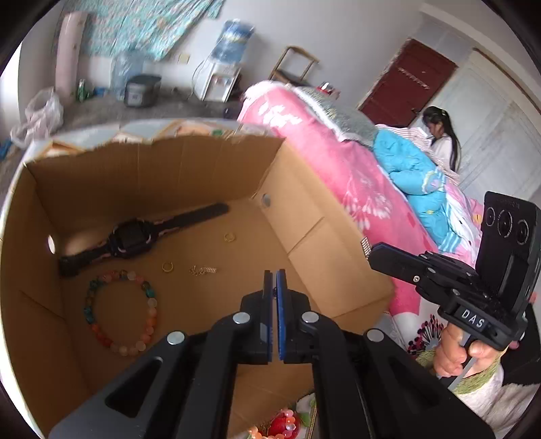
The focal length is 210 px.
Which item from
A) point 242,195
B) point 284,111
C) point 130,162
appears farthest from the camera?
point 284,111

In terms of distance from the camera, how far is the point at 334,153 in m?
0.477

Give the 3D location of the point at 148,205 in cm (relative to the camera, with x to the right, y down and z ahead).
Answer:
(-14.0, -2.6, 21.0)

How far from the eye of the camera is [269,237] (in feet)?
0.937

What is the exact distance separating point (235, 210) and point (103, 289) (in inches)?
7.87

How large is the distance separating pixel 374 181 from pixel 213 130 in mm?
434

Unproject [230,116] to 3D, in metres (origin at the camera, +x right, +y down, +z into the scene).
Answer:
(-0.306, -0.855, 1.416)

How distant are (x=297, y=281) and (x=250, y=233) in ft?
0.290

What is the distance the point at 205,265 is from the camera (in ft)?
0.731

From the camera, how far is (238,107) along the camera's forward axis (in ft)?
5.126

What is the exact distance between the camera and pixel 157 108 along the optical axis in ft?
3.665

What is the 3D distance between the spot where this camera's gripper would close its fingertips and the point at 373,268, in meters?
0.078

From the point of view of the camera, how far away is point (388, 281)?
0.554 feet

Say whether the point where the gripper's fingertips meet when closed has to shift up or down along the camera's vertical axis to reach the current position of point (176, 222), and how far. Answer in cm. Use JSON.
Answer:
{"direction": "up", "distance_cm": 4.2}

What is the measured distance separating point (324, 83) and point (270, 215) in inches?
38.26

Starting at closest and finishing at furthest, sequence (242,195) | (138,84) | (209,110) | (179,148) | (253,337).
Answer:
(253,337) → (179,148) → (242,195) → (138,84) → (209,110)

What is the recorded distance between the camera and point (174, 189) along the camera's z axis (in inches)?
8.53

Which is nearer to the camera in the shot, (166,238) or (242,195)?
(166,238)

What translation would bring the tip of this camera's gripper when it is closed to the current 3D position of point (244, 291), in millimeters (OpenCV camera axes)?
(-29, 37, 94)

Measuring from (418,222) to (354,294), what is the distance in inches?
19.93

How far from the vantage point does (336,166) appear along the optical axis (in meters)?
0.456

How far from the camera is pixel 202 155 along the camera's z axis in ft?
0.653

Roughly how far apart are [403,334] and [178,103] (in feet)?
5.815

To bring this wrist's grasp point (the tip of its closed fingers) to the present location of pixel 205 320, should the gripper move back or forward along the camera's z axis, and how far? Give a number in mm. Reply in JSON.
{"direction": "forward", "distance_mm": 55}

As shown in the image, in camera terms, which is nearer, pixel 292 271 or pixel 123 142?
pixel 123 142

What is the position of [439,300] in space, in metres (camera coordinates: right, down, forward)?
(0.107, 0.046, 0.093)

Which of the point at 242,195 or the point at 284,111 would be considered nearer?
the point at 242,195
